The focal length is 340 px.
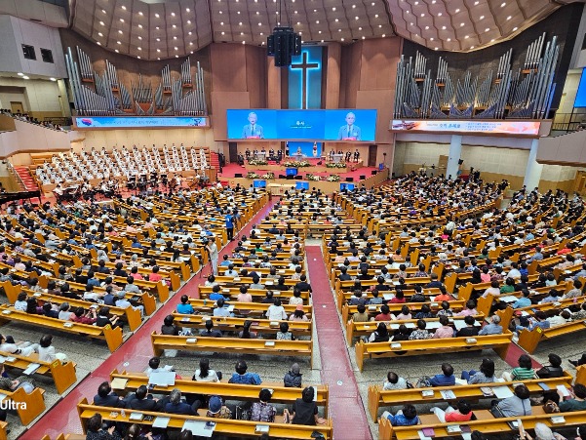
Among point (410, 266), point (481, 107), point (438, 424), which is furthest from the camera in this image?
point (481, 107)

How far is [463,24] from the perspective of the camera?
80.3ft

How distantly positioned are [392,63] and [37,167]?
2909 cm

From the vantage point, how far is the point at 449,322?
24.8ft

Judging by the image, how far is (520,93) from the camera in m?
21.9

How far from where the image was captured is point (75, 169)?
25.4 m

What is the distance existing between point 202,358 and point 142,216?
11743 millimetres

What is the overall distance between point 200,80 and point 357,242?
25959 mm

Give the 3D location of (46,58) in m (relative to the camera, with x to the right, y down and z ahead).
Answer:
(-18.90, -12.40, 25.98)

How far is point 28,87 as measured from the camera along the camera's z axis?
2728 cm

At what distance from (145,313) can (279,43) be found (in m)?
14.1

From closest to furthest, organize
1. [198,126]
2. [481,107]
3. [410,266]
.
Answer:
[410,266] → [481,107] → [198,126]

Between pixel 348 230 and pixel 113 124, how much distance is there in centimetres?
2473

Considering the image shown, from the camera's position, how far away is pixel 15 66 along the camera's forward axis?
76.8 feet

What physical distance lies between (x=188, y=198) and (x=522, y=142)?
2220cm

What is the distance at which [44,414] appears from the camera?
626 cm

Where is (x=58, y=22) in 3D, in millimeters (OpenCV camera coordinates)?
(-17734, -14931, 25693)

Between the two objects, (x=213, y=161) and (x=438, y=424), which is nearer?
(x=438, y=424)

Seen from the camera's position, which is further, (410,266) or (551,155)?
(551,155)

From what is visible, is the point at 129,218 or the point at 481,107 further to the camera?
the point at 481,107

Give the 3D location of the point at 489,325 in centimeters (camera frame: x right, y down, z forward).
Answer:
(439, 235, 748)

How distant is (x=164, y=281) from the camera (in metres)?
10.6

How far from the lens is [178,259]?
1172 centimetres
